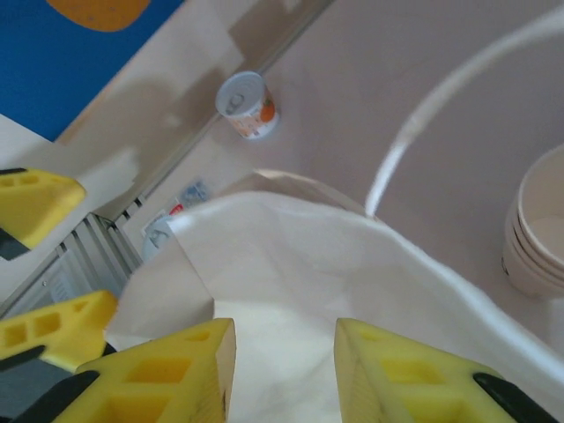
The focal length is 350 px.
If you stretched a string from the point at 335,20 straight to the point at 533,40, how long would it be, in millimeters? 270
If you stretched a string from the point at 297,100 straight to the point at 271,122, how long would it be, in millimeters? 55
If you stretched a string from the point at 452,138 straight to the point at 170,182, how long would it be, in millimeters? 408
